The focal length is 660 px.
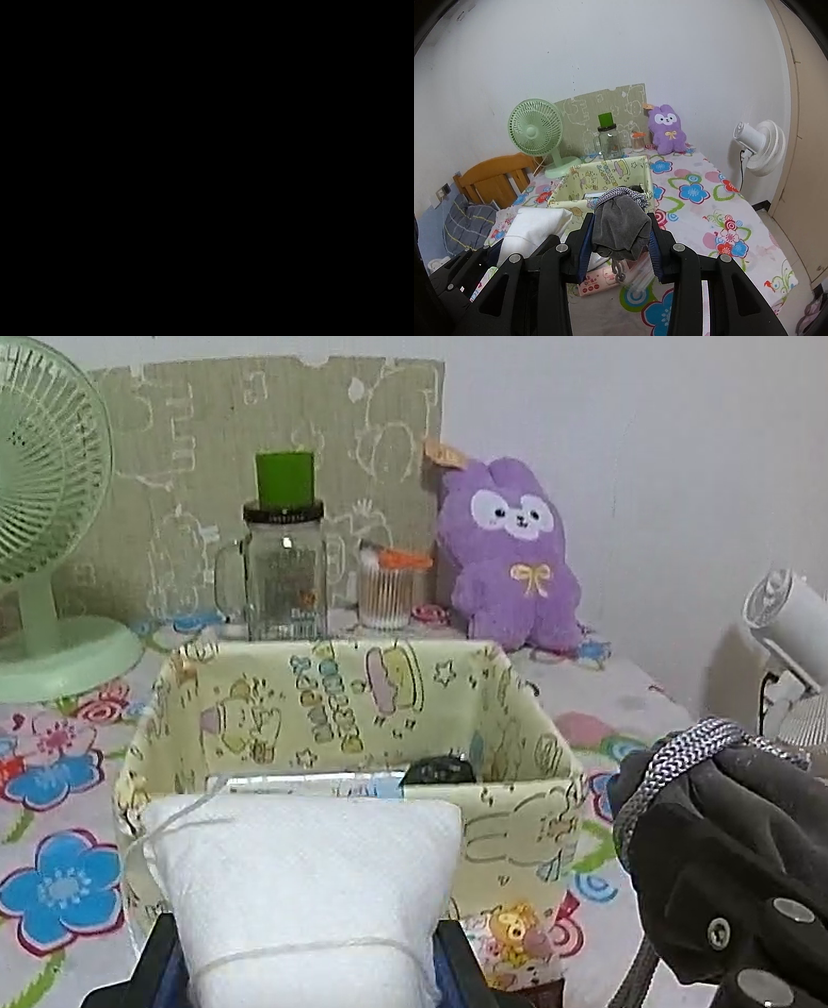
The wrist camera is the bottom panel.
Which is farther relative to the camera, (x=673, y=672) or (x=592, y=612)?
(x=673, y=672)

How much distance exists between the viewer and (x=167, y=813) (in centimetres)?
11.6

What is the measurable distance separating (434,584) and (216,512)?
25.6 cm

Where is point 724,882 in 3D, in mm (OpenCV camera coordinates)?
(55, 34, 100)

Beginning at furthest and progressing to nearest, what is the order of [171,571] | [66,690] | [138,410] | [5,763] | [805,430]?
[805,430], [171,571], [138,410], [66,690], [5,763]

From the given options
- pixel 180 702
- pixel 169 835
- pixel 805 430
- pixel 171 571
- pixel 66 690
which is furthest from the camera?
pixel 805 430

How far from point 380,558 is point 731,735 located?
0.524 meters

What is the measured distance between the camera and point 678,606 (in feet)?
2.809

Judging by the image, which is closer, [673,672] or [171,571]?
[171,571]

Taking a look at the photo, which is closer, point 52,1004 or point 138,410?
point 52,1004

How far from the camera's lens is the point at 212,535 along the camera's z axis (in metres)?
0.668

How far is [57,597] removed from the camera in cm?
64.2

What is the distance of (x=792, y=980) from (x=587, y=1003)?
0.232 metres

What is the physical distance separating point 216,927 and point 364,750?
309 mm

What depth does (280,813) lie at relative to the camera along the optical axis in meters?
0.113

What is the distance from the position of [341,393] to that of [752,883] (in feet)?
2.136

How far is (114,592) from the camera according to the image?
660 millimetres

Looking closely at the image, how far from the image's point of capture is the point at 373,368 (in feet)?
2.102

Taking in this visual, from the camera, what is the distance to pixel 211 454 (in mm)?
633

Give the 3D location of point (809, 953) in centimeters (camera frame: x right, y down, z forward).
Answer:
(5.3, 3.3, 6.8)

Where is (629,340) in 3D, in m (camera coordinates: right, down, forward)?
(0.271, -0.401, 0.689)

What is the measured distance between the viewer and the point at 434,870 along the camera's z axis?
0.110 metres

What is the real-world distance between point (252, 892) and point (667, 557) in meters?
0.833
